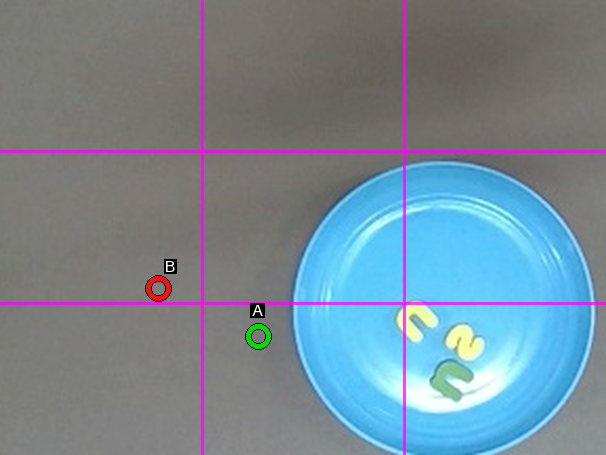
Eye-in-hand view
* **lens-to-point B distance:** 579 mm.
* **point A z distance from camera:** 563 mm.
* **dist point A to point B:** 79 mm.
